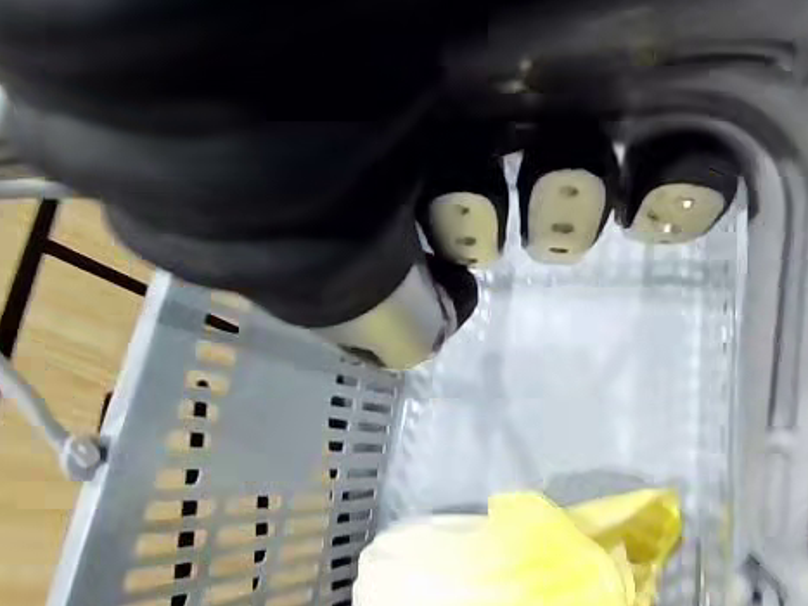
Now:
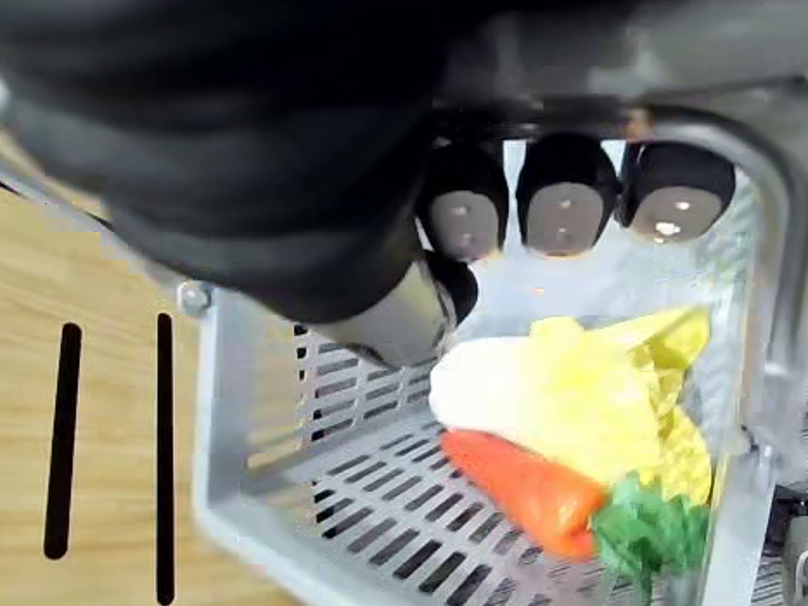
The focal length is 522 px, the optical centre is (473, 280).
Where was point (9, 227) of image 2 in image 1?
[67, 299]
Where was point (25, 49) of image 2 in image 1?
on the gripper
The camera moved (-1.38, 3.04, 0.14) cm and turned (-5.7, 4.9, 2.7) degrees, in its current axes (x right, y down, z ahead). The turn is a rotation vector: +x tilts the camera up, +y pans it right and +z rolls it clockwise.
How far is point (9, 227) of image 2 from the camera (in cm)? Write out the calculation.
Match in image 1: (67, 299)
Lens distortion: small
With the camera's turn undone = (67, 299) rotated by (5.7, -4.9, -2.7) degrees = (-9, 268)
Shift in y = 268 - 227 = 41 px
Pixels from centre = 268 - 280 = -12 px
Depth = (focal length * move down - pixels from centre * move ahead) / shift = (522 * 3.04 - (-12) * 0.14) / 41 = (1586.88 - (-1.68)) / 41 = 1588.56 / 41 = 38.7 cm
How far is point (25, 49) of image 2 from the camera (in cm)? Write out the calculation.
Match in image 1: it moves with the camera, so can't triangulate
Depth by eye ≈ 4.2 cm
